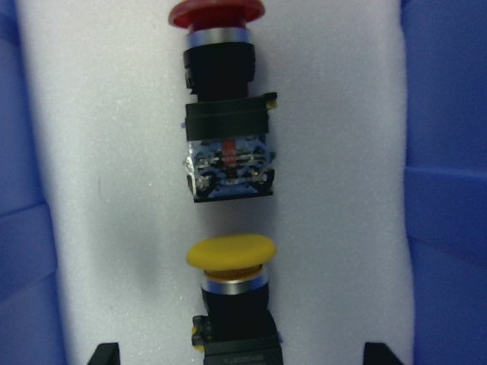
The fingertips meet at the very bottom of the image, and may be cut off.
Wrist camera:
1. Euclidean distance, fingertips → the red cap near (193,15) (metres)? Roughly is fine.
0.13
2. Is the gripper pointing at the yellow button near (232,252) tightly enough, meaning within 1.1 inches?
No.
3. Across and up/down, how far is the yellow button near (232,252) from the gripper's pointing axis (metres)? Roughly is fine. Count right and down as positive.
-0.01, -0.04
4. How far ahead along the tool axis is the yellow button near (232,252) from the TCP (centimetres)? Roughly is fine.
1
